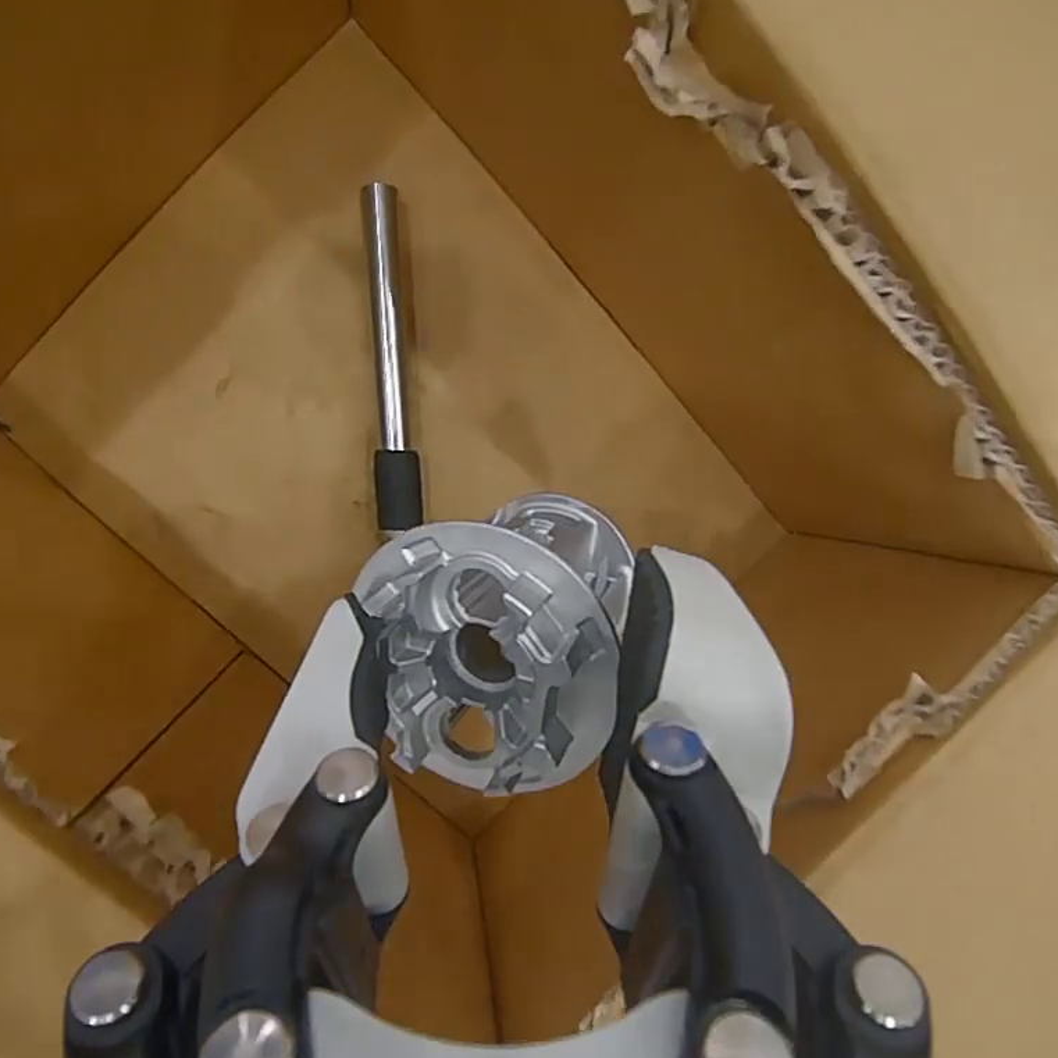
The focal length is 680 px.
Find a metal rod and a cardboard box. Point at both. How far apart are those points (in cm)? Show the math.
Metal rod: pixel (378, 199), depth ≈ 26.0 cm
Cardboard box: pixel (14, 403), depth ≈ 26.6 cm
Gap in the image plane ≈ 16.8 cm
Depth gap = 26.6 - 26.0 = 0.6 cm
Total distance = sqrt(gap in the image plane^2 + depth gap^2) = sqrt(16.8^2 + 0.6^2) = 16.8 cm
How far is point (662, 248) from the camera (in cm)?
21.9
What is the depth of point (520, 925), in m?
0.255
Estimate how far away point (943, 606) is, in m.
0.210
